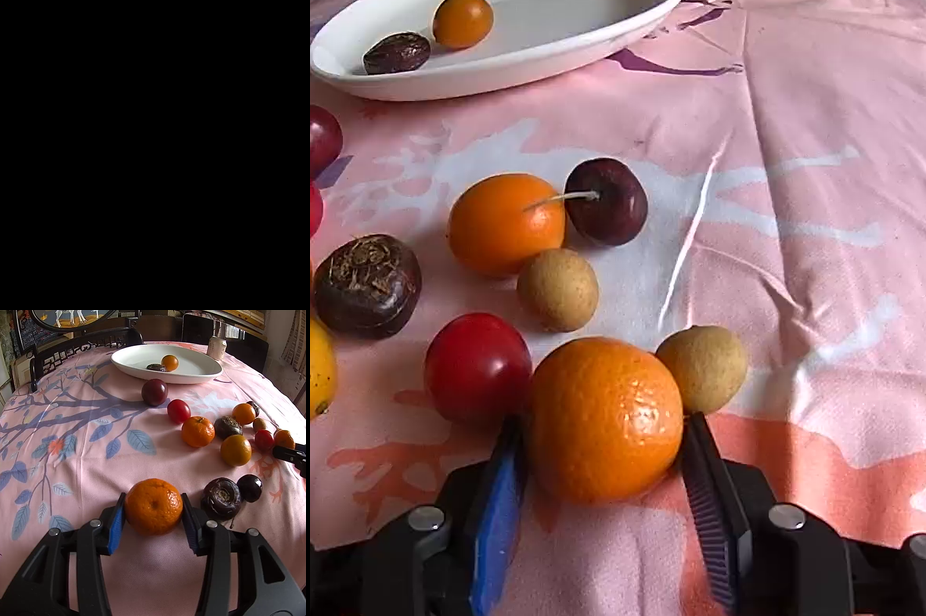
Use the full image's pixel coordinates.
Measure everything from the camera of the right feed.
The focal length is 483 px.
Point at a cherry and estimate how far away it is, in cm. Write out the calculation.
Location: (606, 202)
Edge pixels: (607, 157), (607, 245)
Size in the image = 245 - 157 = 88 px
Physical size ≈ 3.0 cm
Distance from the camera = focal length * physical size / size in the image = 483 * 3.0 / 88 = 16.5 cm
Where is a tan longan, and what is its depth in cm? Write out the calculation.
Location: (703, 368)
Edge pixels: (688, 328), (727, 402)
Size in the image = sqrt((727 - 688)^2 + (402 - 328)^2) = 84 px
Physical size ≈ 2.2 cm
Distance from the camera = focal length * physical size / size in the image = 483 * 2.2 / 84 = 12.7 cm
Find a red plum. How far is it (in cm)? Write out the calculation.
Location: (477, 368)
Edge pixels: (465, 425), (490, 314)
Size in the image = sqrt((490 - 465)^2 + (425 - 314)^2) = 114 px
Physical size ≈ 3.1 cm
Distance from the camera = focal length * physical size / size in the image = 483 * 3.1 / 114 = 13.1 cm
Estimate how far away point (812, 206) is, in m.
0.17
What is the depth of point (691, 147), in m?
0.20
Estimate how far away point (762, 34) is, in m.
0.26
